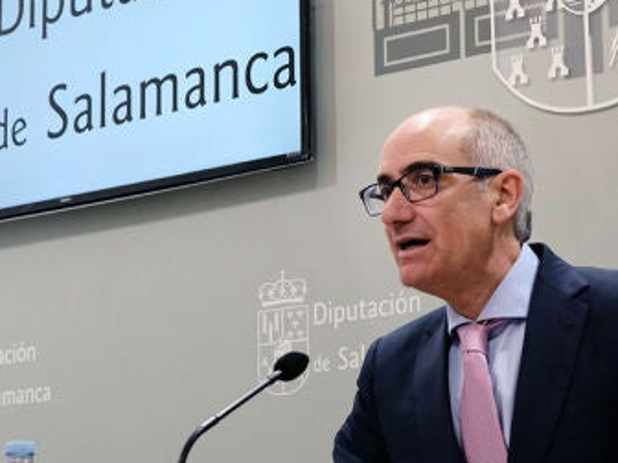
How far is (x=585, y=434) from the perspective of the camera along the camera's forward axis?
7.57 feet

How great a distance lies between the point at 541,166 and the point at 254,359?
934 mm

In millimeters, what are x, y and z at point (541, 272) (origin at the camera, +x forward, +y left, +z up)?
(2490, -361, -64)

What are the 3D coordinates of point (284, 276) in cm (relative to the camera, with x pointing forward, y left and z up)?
(400, 6, -11)

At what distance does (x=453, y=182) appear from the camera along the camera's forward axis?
252 centimetres

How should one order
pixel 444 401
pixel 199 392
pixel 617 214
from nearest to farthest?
pixel 444 401 < pixel 617 214 < pixel 199 392

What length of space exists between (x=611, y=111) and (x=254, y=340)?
1128 mm

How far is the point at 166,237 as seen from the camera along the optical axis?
4260 mm

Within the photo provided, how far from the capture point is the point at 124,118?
4349 millimetres

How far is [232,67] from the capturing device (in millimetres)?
4124

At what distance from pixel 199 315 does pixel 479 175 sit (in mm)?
1755

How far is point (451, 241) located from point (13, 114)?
2.38 m

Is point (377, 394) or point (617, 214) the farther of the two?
point (617, 214)

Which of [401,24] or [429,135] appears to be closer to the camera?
[429,135]

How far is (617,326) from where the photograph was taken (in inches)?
91.4

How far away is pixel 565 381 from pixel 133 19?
2365 mm

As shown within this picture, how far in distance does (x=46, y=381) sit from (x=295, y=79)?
117cm

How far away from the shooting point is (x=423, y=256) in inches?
99.9

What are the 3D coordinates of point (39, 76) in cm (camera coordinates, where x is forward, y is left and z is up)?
(459, 76, 44)

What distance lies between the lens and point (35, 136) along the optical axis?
4555 mm

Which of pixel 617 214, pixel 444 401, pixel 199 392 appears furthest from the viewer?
pixel 199 392

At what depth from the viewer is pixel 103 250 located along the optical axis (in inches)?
173

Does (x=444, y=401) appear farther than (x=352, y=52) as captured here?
No
